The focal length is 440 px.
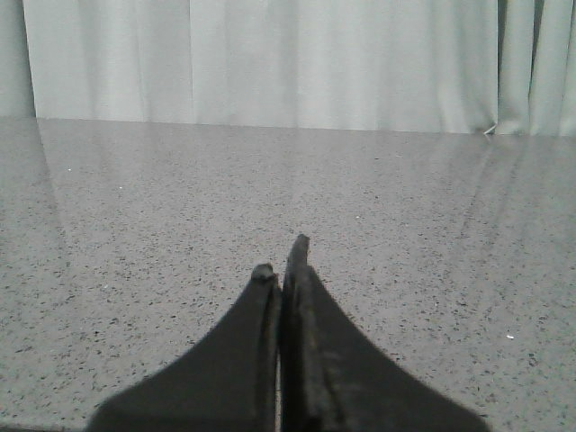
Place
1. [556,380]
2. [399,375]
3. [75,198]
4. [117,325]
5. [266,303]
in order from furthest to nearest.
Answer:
[75,198]
[117,325]
[556,380]
[266,303]
[399,375]

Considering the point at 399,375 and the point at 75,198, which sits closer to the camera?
the point at 399,375

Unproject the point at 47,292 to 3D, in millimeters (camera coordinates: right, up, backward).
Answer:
(-156, -63, -288)

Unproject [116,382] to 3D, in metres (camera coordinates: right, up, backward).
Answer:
(-0.084, -0.091, -0.217)

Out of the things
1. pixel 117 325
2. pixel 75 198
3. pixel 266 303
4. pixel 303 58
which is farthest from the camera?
pixel 303 58

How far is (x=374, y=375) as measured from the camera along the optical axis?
0.066 meters

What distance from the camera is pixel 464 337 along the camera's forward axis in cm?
25.5

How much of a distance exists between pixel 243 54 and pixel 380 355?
2.369ft

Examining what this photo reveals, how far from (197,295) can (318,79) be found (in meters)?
0.542

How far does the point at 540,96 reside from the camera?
739 millimetres

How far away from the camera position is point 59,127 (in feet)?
2.424

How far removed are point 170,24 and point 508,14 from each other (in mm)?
537

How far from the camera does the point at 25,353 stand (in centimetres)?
23.6

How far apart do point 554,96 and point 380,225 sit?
528 millimetres

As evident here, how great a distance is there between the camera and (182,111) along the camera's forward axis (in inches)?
30.83

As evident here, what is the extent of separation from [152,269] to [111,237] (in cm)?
7.0

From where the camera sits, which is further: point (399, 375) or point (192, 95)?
point (192, 95)

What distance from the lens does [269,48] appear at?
0.734 meters

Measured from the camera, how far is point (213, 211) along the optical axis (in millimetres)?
423

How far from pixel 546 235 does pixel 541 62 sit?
1.504 ft

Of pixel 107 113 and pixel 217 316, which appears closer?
pixel 217 316

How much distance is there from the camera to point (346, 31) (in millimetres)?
719

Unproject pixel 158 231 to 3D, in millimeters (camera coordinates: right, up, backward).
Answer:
(-111, -31, -378)
